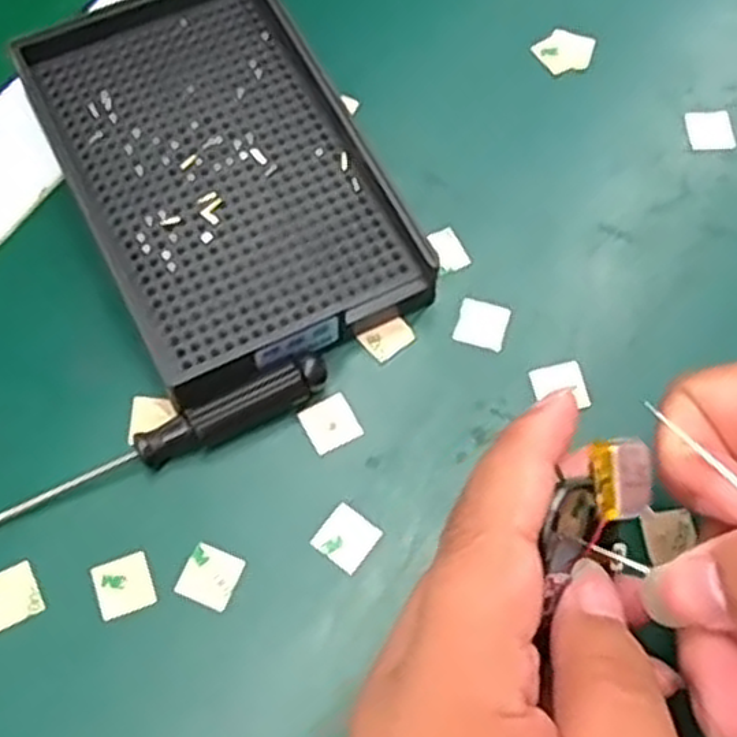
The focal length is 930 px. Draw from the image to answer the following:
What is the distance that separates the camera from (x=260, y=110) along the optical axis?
0.313m

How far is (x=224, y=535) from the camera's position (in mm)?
271

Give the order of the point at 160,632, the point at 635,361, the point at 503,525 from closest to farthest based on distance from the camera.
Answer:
the point at 503,525, the point at 160,632, the point at 635,361

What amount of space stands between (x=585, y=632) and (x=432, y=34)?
0.742ft

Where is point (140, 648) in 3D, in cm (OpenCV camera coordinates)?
(-6.3, 7.8, 25.7)

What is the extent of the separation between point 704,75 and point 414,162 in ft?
0.377

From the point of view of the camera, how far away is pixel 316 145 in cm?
30.9

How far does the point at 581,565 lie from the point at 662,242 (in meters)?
0.132

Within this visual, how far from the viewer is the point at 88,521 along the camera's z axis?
27.1cm

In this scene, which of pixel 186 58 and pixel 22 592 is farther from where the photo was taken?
pixel 186 58

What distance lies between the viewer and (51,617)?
0.261 m

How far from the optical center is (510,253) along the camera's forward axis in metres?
0.309

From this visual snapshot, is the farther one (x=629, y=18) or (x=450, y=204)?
(x=629, y=18)

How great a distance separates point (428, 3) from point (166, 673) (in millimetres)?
252

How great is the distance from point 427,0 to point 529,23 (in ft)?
0.128

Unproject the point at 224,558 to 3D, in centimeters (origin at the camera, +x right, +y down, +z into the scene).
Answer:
(-4.1, 5.5, 26.8)

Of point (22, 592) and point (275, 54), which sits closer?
point (22, 592)

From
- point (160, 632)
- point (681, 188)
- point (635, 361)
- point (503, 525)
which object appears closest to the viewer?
point (503, 525)

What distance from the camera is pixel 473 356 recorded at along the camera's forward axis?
29.6cm

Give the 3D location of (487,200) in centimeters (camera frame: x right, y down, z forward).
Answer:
(4.0, -5.7, 31.6)

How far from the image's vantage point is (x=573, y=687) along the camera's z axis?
7.98 inches

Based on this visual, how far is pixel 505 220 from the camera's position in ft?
1.030

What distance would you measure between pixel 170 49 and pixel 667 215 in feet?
0.588
